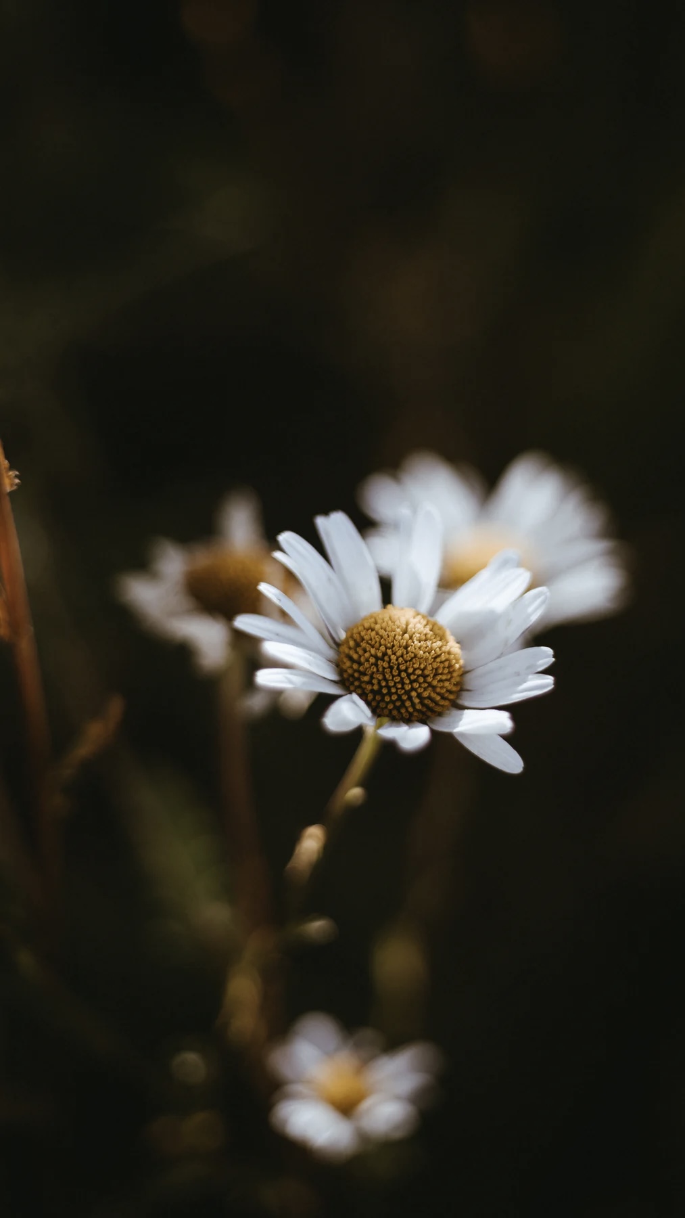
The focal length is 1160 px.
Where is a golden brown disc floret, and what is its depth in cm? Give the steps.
Position in the image: (402, 664)
Edge pixels: (345, 636), (458, 692)
Apparent size = √((458 - 345)² + (692 - 636)²) = 126 px
Physical size ≈ 1.5 cm
Depth = focal length · physical size / apparent size = 1160 · 1.5 / 126 = 13.8 cm
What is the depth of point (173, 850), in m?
0.19
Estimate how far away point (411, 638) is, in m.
0.14
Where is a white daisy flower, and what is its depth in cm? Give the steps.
Position in the image: (406, 639)
Edge pixels: (260, 587), (550, 687)
Apparent size = √((550 - 260)² + (687 - 587)²) = 307 px
Physical size ≈ 3.7 cm
Depth = focal length · physical size / apparent size = 1160 · 3.7 / 307 = 14.0 cm
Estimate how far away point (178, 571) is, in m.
0.18
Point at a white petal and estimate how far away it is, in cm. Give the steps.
Position in the image: (427, 554)
Edge pixels: (426, 612), (427, 505)
Apparent size = √((427 - 426)² + (612 - 505)²) = 107 px
Physical size ≈ 1.4 cm
Depth = focal length · physical size / apparent size = 1160 · 1.4 / 107 = 15.2 cm
